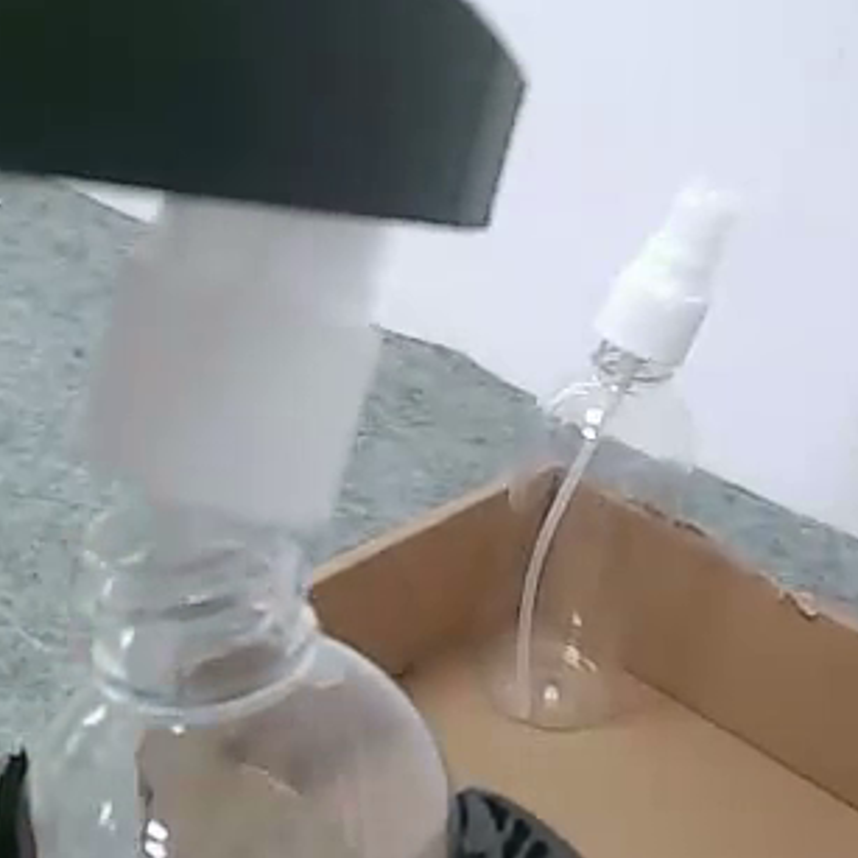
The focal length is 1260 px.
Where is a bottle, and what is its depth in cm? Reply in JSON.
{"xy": [619, 431], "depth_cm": 32.8}
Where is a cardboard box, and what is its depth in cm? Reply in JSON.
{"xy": [811, 809], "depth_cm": 31.0}
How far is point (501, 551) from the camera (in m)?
0.353
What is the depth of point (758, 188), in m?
0.473
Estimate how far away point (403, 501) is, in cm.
45.8
